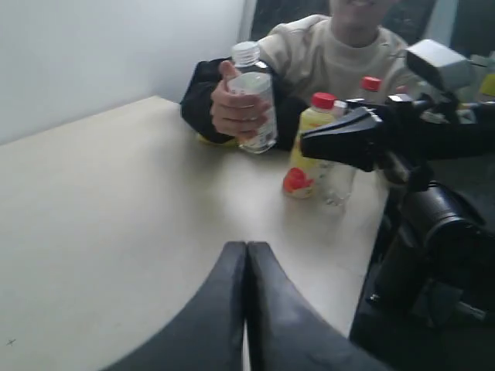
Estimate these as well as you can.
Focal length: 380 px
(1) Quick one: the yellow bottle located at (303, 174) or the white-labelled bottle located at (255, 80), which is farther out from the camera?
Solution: The yellow bottle.
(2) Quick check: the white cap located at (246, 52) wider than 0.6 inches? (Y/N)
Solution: Y.
